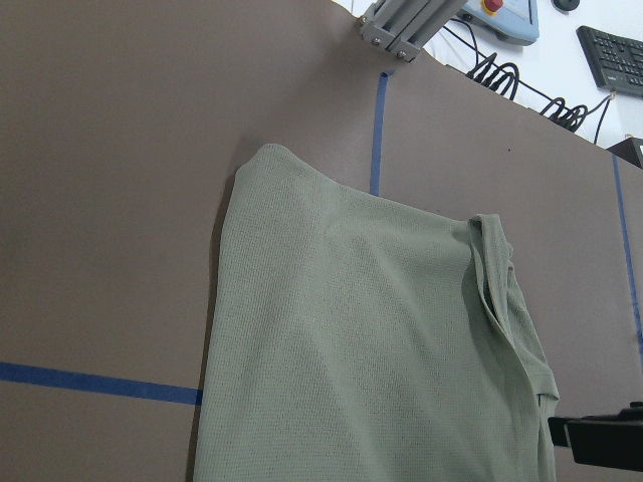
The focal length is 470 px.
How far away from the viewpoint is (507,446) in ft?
1.377

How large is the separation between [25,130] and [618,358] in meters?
0.625

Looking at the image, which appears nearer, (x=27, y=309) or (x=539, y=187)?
(x=27, y=309)

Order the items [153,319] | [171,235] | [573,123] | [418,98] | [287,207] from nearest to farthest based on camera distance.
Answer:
[153,319] < [171,235] < [287,207] < [418,98] < [573,123]

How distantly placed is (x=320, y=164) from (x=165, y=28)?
0.173 meters

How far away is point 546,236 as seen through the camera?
0.546 meters

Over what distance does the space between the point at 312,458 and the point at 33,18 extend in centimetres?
38.2

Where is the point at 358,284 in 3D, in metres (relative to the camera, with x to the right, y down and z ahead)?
(0.031, 0.035, 0.402)

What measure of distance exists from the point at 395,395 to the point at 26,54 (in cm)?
37.9

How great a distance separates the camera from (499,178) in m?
0.539

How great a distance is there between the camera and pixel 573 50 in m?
0.930

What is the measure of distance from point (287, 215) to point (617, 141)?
0.797 m

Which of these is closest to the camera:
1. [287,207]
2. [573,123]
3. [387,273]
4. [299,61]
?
[287,207]

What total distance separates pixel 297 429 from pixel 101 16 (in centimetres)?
35.3

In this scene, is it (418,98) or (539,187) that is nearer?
(418,98)

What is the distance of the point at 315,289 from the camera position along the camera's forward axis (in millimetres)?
382

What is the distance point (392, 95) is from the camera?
1.624 ft

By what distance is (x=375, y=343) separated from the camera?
1.284 ft

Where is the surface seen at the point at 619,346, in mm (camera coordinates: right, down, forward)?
(348, 121, 546)

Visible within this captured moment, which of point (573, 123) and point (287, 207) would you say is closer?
point (287, 207)

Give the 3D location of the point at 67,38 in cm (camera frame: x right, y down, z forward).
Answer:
(-19.1, -15.4, 34.9)

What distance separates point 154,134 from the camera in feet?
1.177

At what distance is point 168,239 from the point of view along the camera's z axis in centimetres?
33.9
